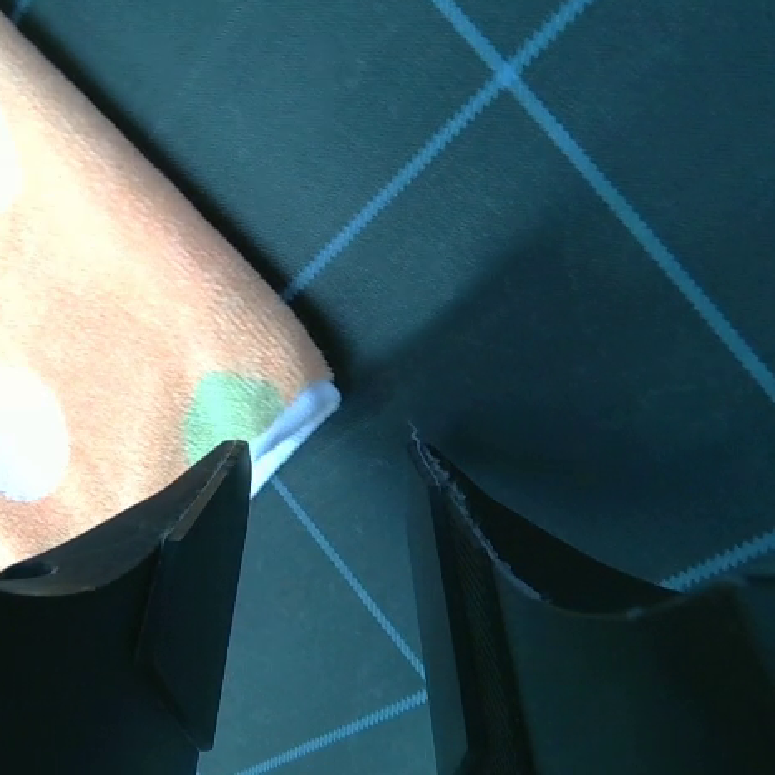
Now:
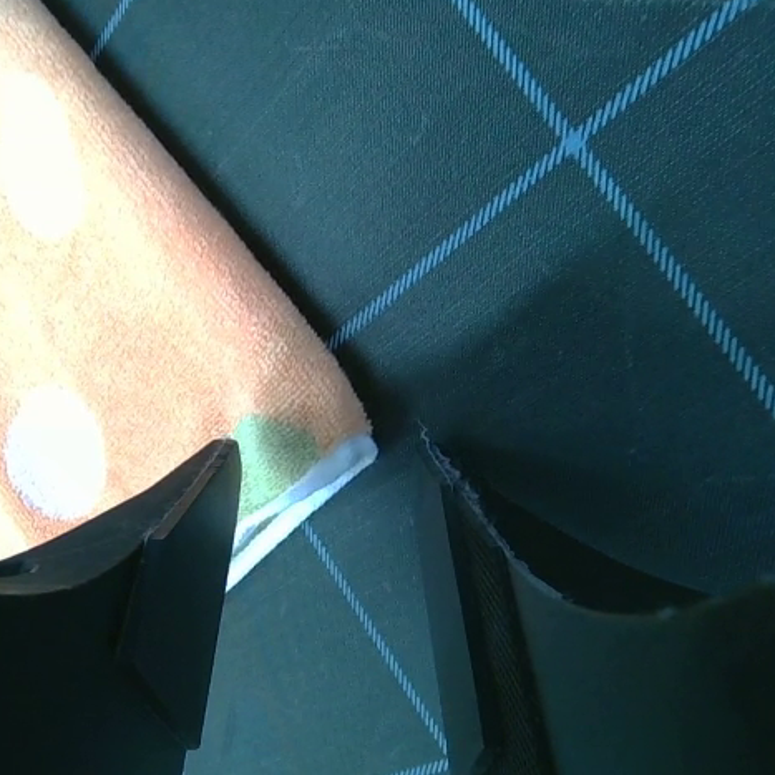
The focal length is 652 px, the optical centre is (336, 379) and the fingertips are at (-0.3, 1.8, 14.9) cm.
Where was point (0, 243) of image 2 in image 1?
out of view
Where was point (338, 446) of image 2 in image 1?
[301, 395]
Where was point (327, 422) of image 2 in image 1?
[288, 371]
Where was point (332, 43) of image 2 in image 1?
out of view
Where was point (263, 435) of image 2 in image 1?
[226, 392]
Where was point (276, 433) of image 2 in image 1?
[239, 389]
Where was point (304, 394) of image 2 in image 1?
[263, 346]
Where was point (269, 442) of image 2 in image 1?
[233, 397]
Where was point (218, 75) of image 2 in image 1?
[146, 31]
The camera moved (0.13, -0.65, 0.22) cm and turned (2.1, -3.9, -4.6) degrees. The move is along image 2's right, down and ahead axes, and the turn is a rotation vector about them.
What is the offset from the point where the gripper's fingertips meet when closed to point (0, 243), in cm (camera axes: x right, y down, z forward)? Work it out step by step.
Match in image 1: out of view, so can't triangulate
Depth by eye ≈ 20.8 cm
Right of the camera = (x − centre x) × depth / focal length = (0 − 336) × 20.8 / 652 = -10.7 cm
Down from the camera = (y − centre y) × depth / focal length = (243 − 379) × 20.8 / 652 = -4.3 cm
From the fingertips = (right, down, depth) − fingertips = (-10.7, -4.3, 20.8) − (-0.3, 1.8, 14.9) = (-10.4, -6.1, 5.9) cm
Is that point where the fingertips would close? no
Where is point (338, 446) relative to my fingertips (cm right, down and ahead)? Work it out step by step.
Match in image 1: (301, 395)
Lens distortion: small
With the camera's turn undone = (301, 395) rotated by (-2.1, 3.9, 4.6) degrees = (343, 418)
Shift in y = 418 − 446 = -28 px
Pixels from centre = 418 − 379 = 39 px
Depth = (focal length × move down − pixels from centre × move ahead) / shift = (652 × (-0.65) − 39 × 0.22) / (-28) = (-423.8 − 8.58) / (-28) = -432.38 / (-28) = 15.4 cm
Right of the camera = (x − centre x) × depth / focal length = (338 − 336) × 15.4 / 652 = 0.0 cm
Down from the camera = (y − centre y) × depth / focal length = (446 − 379) × 15.4 / 652 = 1.6 cm
From the fingertips = (right, down, depth) − fingertips = (0.0, 1.6, 15.4) − (-0.3, 1.8, 14.9) = (0.3, -0.2, 0.5) cm
Is that point where the fingertips would close? maybe
